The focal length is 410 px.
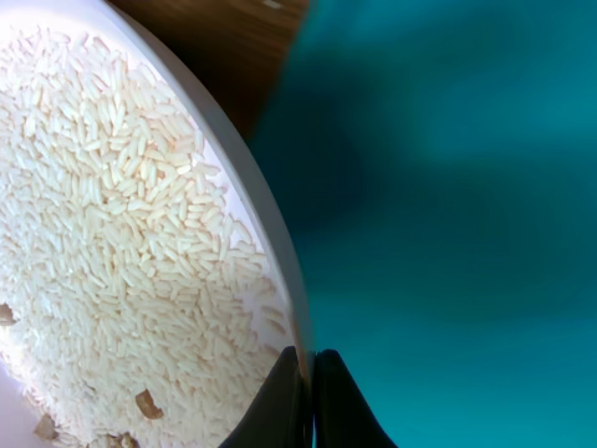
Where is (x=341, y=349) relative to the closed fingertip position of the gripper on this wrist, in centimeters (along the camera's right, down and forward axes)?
(2.0, 3.1, 11.5)

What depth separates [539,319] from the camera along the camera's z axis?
0.167 m

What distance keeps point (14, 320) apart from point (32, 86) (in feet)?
0.261

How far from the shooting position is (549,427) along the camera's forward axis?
0.574 ft

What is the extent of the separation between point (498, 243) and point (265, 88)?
12.9cm

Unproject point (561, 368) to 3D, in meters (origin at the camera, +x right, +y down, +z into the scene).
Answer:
(0.113, 0.062, 0.168)

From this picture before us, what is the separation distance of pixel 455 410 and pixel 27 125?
0.208 m

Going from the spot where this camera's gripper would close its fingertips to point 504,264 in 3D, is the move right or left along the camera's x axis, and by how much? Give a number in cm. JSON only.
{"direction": "right", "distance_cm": 8.5}

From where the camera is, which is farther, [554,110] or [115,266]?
[554,110]

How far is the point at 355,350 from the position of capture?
0.680 ft

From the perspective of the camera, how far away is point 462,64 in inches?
6.24

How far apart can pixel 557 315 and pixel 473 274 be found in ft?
0.122

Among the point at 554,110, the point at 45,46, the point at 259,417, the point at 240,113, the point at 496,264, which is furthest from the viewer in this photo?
the point at 240,113

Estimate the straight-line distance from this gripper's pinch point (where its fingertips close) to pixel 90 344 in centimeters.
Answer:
8.0

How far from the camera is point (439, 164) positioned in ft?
0.558

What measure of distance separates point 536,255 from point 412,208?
0.054m

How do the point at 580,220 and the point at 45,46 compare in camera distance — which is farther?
the point at 580,220

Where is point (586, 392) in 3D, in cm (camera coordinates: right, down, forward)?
(12.2, 7.2, 16.6)

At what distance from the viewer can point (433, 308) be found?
18.5 cm

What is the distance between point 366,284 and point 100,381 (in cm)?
11.8

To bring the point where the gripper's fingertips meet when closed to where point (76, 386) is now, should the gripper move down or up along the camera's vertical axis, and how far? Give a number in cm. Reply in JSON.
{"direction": "down", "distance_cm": 2.2}

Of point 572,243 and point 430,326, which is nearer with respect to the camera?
point 572,243

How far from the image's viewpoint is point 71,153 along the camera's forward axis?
116 mm

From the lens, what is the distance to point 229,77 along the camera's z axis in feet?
0.674

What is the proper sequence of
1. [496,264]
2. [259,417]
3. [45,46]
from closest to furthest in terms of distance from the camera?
[259,417] < [45,46] < [496,264]

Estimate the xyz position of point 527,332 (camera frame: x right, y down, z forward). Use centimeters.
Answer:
(9.9, 4.7, 17.0)

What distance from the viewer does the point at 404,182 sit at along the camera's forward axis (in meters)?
0.178
